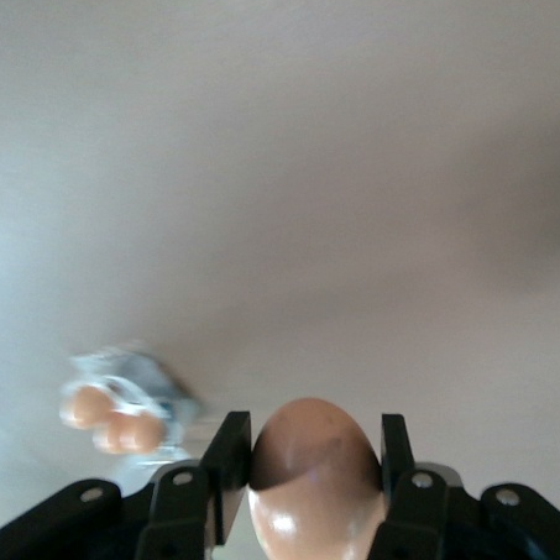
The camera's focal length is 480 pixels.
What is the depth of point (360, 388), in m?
0.385
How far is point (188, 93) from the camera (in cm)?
26.5
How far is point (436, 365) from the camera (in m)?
0.339
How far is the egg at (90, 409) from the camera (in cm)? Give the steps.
Actual size ≈ 3.9 cm
Edges: (69, 399), (107, 418)
Size in pixels = √((107 − 69)² + (418 − 399)²) = 42 px
Distance from the camera = focal length × actual size ÷ size in pixels = 480 × 3.9 ÷ 42 = 44.6 cm
